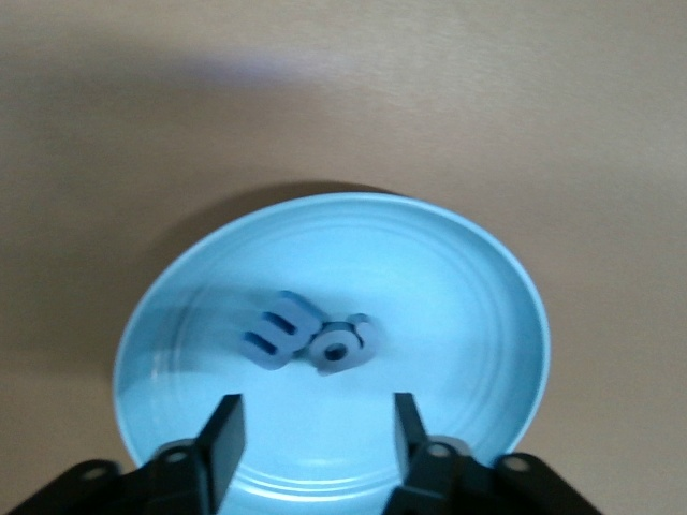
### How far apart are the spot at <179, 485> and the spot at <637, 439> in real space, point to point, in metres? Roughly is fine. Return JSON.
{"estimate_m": 0.30}

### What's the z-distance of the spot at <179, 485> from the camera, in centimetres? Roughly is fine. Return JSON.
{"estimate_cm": 10}

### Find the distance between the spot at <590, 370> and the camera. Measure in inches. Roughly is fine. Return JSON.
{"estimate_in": 9}

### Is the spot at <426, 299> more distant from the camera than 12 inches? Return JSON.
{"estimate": false}

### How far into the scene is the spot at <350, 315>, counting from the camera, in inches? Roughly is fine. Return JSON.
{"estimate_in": 8}

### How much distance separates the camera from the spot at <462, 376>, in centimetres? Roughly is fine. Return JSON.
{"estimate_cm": 22}

